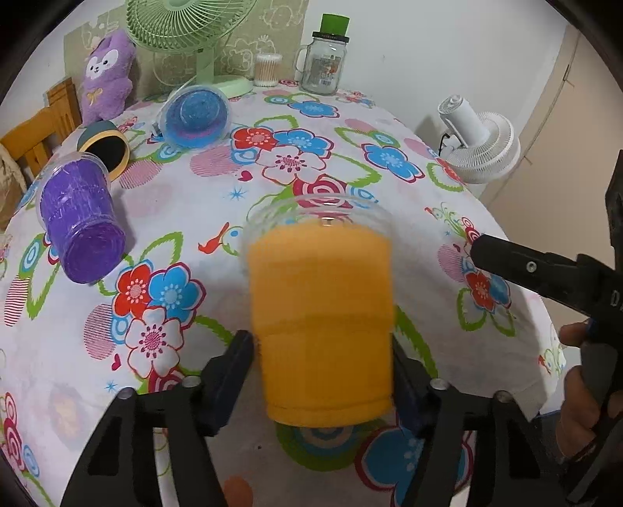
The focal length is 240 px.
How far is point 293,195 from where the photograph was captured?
192 millimetres

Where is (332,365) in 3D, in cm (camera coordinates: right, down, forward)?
(0.7, 3.4, 8.3)

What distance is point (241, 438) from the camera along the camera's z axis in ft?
0.310

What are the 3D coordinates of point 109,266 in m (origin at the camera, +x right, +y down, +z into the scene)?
(-0.145, -0.004, 0.124)

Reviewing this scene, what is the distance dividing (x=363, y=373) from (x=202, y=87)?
0.268m

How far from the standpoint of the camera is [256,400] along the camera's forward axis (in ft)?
0.351

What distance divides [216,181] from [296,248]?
0.475 ft

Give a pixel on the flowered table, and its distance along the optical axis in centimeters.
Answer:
[303, 171], 21.4 centimeters

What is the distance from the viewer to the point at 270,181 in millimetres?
198

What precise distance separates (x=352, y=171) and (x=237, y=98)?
0.286 metres

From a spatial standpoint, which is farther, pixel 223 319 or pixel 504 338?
pixel 504 338

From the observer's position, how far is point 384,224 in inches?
7.52

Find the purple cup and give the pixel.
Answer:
(80, 222)

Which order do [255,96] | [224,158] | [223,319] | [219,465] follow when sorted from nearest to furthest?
[219,465] → [223,319] → [224,158] → [255,96]

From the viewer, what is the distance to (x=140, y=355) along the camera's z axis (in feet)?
0.343

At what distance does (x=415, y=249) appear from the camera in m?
0.183

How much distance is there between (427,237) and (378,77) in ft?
1.915

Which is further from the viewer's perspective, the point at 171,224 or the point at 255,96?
the point at 255,96

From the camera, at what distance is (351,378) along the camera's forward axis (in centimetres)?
8.2
